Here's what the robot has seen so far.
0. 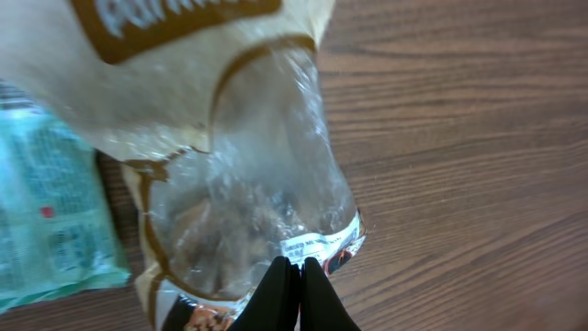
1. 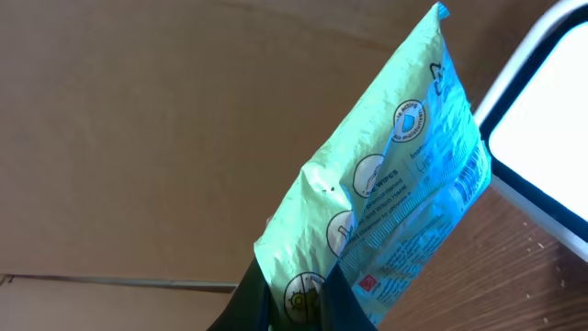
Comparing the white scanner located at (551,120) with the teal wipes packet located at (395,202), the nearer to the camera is the teal wipes packet.
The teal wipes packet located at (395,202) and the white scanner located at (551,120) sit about 8.5 centimeters from each other.
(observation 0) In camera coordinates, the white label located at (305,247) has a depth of 14.7 centimeters.
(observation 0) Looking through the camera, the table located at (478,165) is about 23.1 centimeters away.
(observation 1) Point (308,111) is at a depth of 25.0 centimeters.
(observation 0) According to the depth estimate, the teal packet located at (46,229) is 13.5 centimeters from the camera.
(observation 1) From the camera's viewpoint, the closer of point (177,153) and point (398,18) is point (398,18).
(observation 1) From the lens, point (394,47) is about 20.6 centimeters away.
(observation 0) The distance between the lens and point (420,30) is 18.7 centimeters.
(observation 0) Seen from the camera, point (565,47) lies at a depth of 22.3 centimeters.
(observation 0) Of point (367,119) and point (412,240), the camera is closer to point (367,119).
